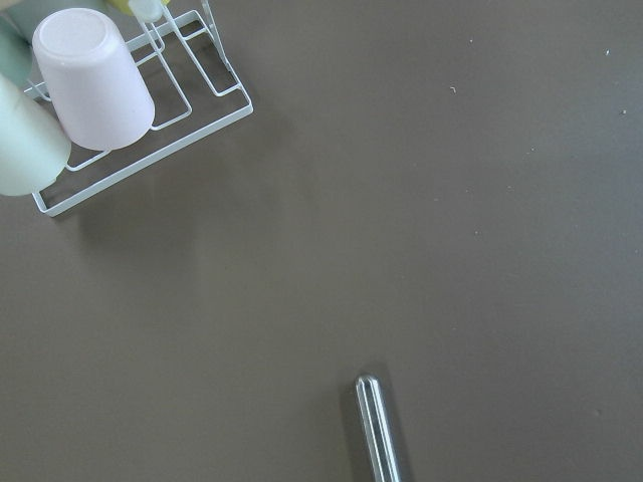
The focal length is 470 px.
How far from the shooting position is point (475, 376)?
1.374 ft

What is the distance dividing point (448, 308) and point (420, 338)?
3.9cm

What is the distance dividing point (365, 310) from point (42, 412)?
30.1cm

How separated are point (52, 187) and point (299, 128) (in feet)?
0.830

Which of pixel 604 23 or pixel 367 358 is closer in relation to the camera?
pixel 367 358

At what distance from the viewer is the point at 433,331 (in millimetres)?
428

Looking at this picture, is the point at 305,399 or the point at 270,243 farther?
the point at 270,243

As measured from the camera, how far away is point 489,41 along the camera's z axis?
0.505 m

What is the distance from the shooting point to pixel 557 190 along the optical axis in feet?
1.518

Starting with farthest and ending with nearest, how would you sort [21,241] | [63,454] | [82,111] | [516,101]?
[516,101] > [21,241] > [63,454] > [82,111]

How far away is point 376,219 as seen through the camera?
0.456 meters

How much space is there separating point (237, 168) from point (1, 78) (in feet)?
0.672

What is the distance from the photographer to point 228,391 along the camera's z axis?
16.40 inches

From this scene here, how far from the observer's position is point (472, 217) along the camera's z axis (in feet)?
1.495

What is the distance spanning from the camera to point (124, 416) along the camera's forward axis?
412mm

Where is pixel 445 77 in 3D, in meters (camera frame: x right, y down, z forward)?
(0.131, -0.176, 0.494)

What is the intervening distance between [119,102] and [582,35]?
47.8cm

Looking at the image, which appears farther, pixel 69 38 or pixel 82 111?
pixel 82 111

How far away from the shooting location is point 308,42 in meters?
0.505

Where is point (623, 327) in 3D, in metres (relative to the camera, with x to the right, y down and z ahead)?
(0.278, 0.078, 0.429)

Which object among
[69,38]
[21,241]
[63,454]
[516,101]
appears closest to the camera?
[69,38]

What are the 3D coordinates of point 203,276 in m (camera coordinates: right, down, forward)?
(-0.112, 0.031, 0.442)

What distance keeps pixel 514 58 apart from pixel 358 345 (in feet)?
1.138
